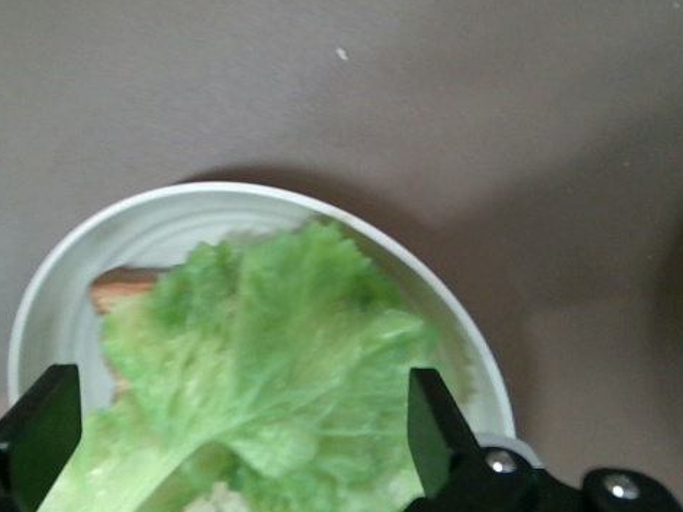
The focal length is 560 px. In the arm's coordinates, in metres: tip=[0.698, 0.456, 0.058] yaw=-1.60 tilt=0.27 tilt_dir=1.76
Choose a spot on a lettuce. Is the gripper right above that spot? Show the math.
Lettuce: pixel (256, 379)
Going straight down, the gripper lands at: (269, 348)
Error right in the picture ≈ -0.004 m
Error up in the picture ≈ -0.011 m
Picture right, in the arm's axes = (cos(yaw), sin(yaw)) = (cos(-1.60), sin(-1.60)) = (-0.029, -1.000)
Picture up, in the arm's axes = (-sin(yaw), cos(yaw)) = (1.000, -0.029)
Move = error right × picture right + error up × picture up = -0.004 × (-0.029, -1.000) + (-0.011) × (1.000, -0.029) = (-0.011, 0.004) m
New position = tip + move = (0.698, 0.456) + (-0.011, 0.004) = (0.687, 0.460) m
Length of the move = √((-0.011)² + 0.004²) = 0.012 m
Lined up (within 0.02 m)? 0.012 < 0.02, so yes
